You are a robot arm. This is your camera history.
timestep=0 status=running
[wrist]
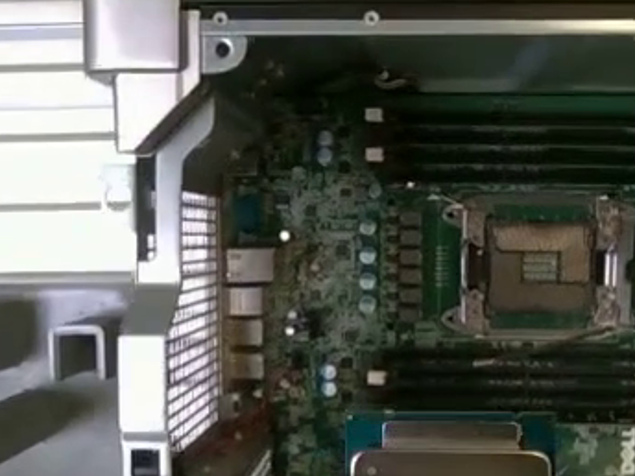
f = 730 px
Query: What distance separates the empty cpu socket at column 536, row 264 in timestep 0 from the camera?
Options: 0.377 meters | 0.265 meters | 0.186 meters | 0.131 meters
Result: 0.377 meters
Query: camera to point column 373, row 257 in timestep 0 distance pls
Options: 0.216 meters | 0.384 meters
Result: 0.384 meters
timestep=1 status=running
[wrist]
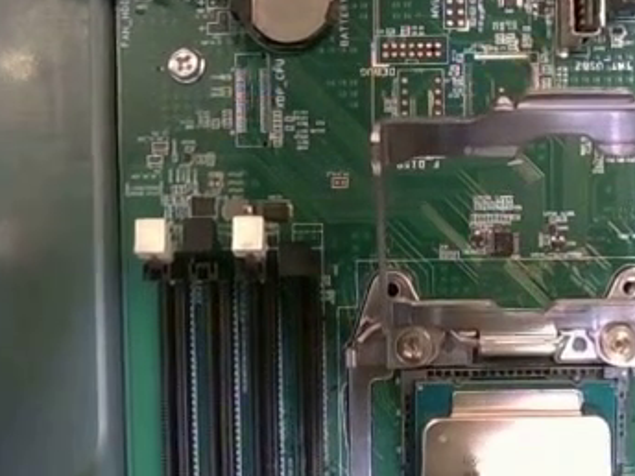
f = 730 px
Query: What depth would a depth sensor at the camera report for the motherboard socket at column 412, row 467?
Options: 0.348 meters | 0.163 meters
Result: 0.163 meters
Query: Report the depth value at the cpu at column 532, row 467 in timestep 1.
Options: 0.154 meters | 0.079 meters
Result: 0.154 meters
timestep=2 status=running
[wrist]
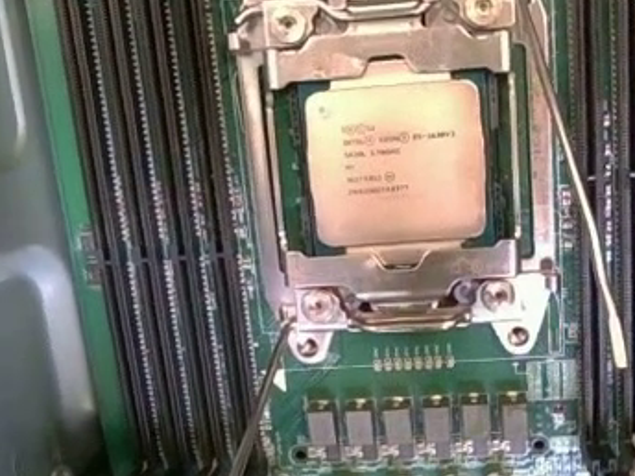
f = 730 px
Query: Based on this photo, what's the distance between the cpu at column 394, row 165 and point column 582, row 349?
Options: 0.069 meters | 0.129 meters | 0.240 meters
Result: 0.069 meters
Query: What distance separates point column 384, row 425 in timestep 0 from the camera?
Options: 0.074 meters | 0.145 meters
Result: 0.145 meters
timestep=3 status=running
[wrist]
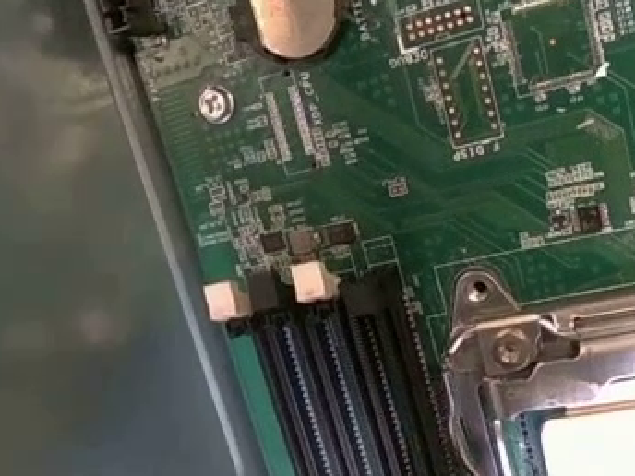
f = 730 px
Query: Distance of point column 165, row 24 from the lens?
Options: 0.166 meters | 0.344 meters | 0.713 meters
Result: 0.166 meters
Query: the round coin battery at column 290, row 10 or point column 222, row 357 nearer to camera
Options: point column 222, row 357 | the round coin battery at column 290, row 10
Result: the round coin battery at column 290, row 10
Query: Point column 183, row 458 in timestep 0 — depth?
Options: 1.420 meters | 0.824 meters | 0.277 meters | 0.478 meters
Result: 0.277 meters
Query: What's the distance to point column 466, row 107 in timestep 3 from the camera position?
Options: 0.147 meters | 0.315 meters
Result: 0.147 meters
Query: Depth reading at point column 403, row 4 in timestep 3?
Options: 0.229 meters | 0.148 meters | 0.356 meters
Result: 0.148 meters
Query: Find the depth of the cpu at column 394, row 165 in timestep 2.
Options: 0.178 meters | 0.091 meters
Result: 0.178 meters
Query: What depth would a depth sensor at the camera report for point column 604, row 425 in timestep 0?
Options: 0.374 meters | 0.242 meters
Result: 0.374 meters
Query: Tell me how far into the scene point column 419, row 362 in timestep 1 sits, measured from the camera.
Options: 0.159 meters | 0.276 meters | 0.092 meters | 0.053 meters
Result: 0.159 meters
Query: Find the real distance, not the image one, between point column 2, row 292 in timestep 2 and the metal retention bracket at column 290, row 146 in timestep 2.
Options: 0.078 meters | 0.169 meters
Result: 0.078 meters
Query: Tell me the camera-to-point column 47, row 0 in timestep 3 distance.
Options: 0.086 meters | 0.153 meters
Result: 0.153 meters
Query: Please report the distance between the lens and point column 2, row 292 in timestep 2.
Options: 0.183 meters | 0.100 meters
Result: 0.183 meters
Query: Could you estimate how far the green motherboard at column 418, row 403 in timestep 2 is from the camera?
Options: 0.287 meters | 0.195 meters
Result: 0.195 meters
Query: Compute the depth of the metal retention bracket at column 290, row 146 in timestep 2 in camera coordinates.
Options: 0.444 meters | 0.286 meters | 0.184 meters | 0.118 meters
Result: 0.184 meters
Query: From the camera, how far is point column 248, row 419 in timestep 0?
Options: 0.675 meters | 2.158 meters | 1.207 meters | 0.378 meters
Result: 0.378 meters
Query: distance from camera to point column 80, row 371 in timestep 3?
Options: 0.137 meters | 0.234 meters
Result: 0.137 meters
